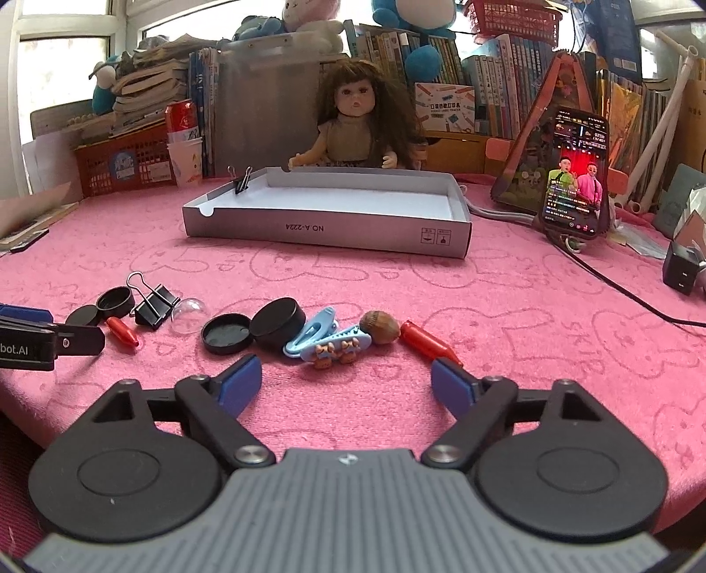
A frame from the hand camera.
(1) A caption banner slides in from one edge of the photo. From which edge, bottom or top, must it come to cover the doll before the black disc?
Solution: top
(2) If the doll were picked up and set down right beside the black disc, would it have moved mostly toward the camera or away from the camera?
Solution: toward the camera
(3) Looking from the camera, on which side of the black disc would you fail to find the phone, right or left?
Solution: left
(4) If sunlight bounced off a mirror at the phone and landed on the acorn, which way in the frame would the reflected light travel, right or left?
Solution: left
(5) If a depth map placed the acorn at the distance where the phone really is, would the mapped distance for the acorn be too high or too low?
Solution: too high
